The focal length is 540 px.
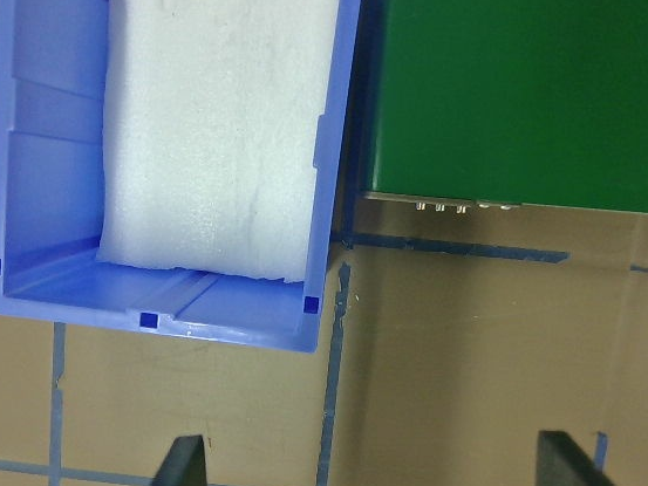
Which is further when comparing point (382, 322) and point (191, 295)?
point (382, 322)

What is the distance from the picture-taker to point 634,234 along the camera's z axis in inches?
17.56

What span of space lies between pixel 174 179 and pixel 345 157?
13.5 centimetres

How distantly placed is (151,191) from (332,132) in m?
0.177

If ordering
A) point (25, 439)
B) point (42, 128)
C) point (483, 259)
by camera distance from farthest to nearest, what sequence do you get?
point (25, 439) → point (483, 259) → point (42, 128)

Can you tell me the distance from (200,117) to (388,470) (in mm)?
337

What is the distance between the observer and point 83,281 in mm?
377

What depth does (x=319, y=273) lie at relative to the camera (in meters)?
0.315

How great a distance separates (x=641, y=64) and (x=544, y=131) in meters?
0.076

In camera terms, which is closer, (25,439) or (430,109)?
(430,109)

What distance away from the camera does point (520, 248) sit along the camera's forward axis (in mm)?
449

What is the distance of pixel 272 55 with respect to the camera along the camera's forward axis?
1.323 feet

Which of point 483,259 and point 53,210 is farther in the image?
point 483,259

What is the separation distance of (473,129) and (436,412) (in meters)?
0.246

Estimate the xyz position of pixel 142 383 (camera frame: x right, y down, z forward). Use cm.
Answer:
(-15.8, 12.2, 47.0)

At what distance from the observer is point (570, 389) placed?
464 mm

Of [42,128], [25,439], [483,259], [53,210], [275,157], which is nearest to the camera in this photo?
[42,128]

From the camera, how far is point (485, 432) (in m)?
0.471

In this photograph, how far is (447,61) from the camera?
361 mm

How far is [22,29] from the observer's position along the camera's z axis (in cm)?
31.5

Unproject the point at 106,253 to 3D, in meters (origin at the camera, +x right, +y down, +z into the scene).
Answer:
(-0.169, 0.008, 0.422)

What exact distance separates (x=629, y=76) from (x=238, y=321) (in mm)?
302

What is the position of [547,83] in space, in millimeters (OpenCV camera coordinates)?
(148, -106, 362)
